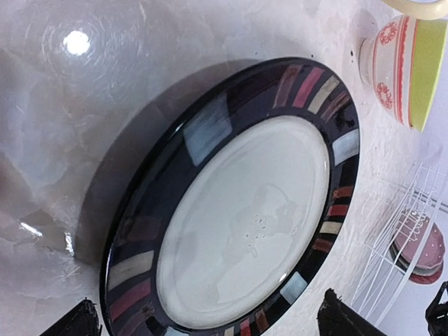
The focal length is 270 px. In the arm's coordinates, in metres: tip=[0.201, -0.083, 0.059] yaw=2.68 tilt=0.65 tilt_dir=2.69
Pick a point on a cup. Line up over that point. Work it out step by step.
Cup: pixel (401, 60)
Where the gripper would land: (157, 262)
Offset right in the image: about 0.193 m
Offset up in the image: about 0.100 m
Image right, in the arm's axes = (cos(yaw), sin(yaw)) = (cos(2.68), sin(2.68)) = (-0.895, 0.445)
Image up, in the arm's axes = (-sin(yaw), cos(yaw)) = (-0.445, -0.895)
Move = offset right * image right + offset up * image up = 0.193 * (-0.895, 0.445) + 0.100 * (-0.445, -0.895) = (-0.217, -0.004) m
Target = tip + move = (0.201, -0.083) + (-0.217, -0.004) = (-0.016, -0.087) m
Length of the move = sqrt((-0.217)^2 + (-0.004)^2) = 0.217 m
Already lined up (within 0.02 m)? 0.217 >= 0.02, so no
